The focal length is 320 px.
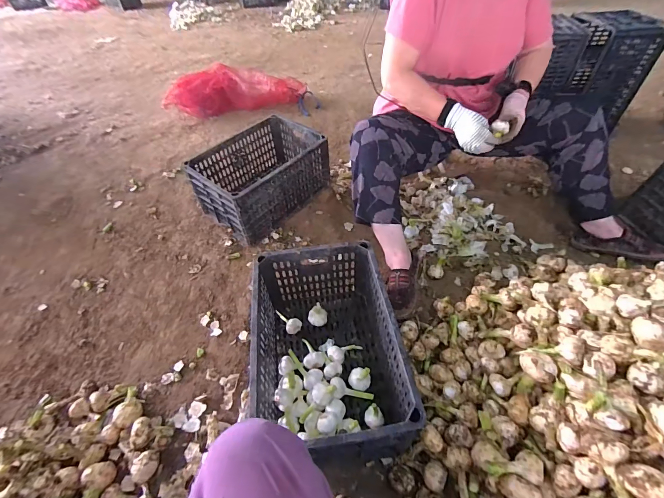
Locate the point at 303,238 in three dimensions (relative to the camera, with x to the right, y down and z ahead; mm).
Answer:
(-98, -35, 1116)

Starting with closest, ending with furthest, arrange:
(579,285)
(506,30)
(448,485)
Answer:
(448,485), (579,285), (506,30)

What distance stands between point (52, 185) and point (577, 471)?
187.3 cm

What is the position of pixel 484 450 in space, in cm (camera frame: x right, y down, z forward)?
(28.5, 37.6, 59.9)

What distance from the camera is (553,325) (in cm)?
70.0

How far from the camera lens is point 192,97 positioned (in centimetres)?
168.0

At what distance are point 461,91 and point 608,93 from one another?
788 millimetres

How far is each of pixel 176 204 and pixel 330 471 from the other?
1.09 metres

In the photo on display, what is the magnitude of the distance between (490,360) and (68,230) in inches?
57.03

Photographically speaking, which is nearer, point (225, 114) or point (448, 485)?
point (448, 485)

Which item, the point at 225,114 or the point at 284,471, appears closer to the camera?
the point at 284,471

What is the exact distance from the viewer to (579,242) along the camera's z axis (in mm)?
1022

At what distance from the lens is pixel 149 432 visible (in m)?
0.70

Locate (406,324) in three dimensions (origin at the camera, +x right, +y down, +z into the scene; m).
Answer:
(0.201, 0.202, 0.863)

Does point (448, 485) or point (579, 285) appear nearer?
point (448, 485)

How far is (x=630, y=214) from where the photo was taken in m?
1.07

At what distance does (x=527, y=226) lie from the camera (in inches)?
44.18

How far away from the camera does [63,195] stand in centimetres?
129.8

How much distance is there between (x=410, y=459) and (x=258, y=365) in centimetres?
36.8

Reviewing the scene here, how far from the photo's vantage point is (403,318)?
2.871 feet

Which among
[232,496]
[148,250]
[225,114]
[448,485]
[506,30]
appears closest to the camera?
[232,496]

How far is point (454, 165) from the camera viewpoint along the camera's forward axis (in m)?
1.35

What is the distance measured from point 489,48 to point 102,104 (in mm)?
2077
